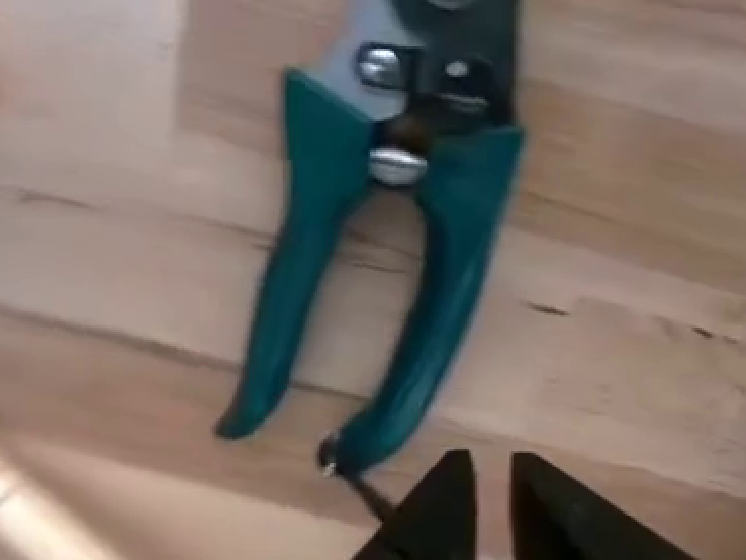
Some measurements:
| Image vertical correction to aim the fingers at the shear near [397, 112] | up |
